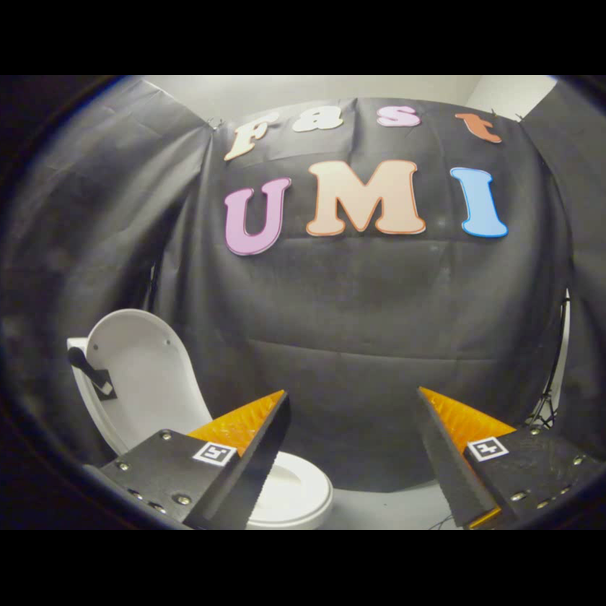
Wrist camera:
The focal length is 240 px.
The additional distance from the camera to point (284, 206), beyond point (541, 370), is 0.36 m.
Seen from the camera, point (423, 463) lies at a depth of 0.50 m.
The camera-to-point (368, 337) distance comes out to 0.62 m.
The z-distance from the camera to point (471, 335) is 0.50 m.
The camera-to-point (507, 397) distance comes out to 0.45 m.
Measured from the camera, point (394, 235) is 0.63 m away.
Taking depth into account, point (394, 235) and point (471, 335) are 0.39 m apart.
